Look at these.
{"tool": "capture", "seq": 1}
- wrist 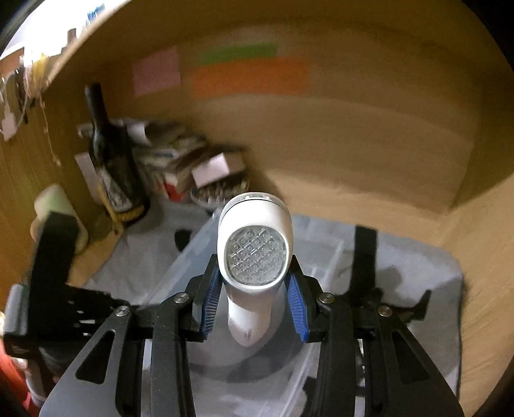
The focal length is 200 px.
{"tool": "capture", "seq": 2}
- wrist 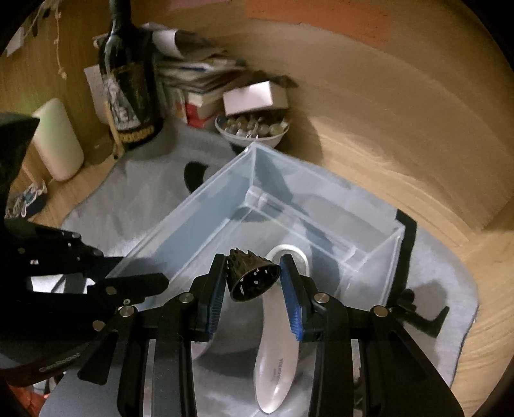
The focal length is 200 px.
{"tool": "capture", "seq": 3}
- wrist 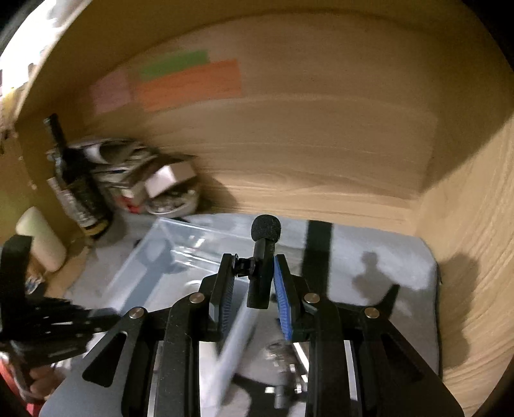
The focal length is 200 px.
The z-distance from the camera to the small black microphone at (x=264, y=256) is 12.5 cm.
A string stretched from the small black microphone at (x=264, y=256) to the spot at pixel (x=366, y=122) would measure 25.5 cm.
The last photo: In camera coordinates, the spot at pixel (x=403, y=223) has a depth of 30.7 cm.
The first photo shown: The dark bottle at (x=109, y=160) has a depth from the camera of 24.1 cm.
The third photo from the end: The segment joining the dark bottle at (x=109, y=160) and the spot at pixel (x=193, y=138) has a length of 17.0 cm.
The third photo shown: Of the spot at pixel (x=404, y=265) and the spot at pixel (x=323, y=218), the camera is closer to the spot at pixel (x=404, y=265).
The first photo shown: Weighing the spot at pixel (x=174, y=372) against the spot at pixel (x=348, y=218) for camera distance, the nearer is the spot at pixel (x=174, y=372).
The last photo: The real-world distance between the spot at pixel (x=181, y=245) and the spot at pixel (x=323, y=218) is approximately 26.0 cm.
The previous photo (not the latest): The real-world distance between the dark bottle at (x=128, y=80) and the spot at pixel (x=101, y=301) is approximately 23.3 cm.
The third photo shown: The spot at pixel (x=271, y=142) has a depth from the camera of 30.6 cm.
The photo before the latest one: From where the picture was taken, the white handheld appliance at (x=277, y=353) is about 11.8 cm away.
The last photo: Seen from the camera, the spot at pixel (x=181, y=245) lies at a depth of 28.2 cm.
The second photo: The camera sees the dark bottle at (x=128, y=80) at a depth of 16.4 cm.
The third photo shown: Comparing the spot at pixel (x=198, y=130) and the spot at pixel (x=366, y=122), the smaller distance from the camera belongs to the spot at pixel (x=366, y=122).
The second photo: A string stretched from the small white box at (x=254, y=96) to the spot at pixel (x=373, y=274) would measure 24.1 cm.
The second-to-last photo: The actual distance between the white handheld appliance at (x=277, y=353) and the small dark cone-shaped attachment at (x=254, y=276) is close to 6.8 cm.
